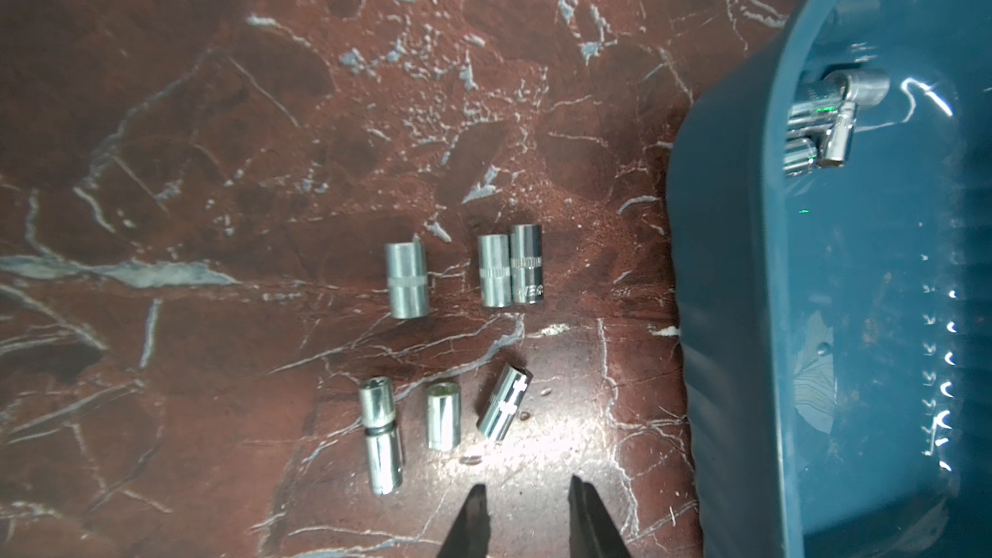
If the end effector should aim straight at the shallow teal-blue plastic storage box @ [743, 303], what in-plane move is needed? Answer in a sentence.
Move 5.4 cm to the right and 4.2 cm up.
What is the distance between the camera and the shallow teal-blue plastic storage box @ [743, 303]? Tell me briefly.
Maybe 9.5 cm.
